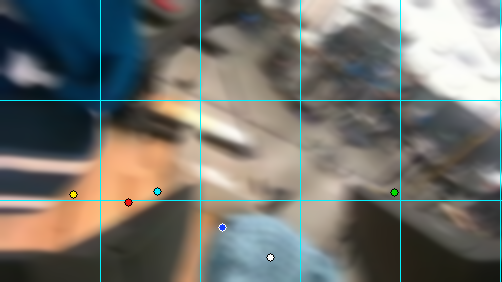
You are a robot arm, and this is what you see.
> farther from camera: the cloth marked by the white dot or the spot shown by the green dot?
the spot shown by the green dot
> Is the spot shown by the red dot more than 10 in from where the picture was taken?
yep
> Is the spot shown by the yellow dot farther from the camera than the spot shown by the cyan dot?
nope
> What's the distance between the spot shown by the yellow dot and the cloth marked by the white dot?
~12.5 in
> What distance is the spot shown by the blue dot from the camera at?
~18.3 in
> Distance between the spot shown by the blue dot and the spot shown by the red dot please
~6.3 in
